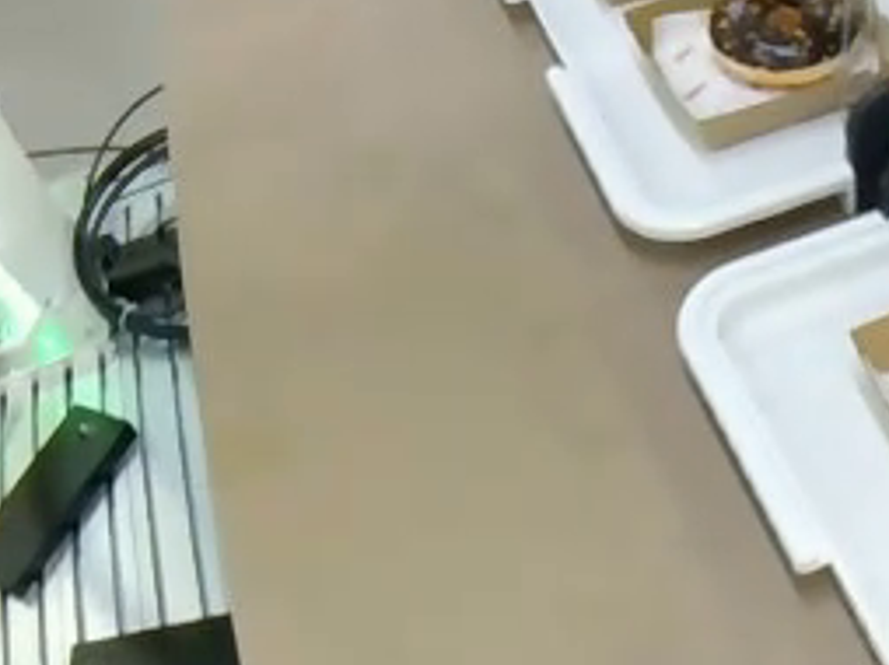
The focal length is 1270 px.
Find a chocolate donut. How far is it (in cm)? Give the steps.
Pixel: (785, 22)
Edge pixels: (712, 28), (845, 28)
Span in the image = 845 − 712 = 133 px
Actual span ≈ 8.3 cm
Distance = focal length × actual span ÷ span in the image = 1270 × 8.3 ÷ 133 = 79.3 cm
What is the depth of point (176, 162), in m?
0.82
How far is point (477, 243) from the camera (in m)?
0.72
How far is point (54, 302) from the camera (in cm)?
93.0
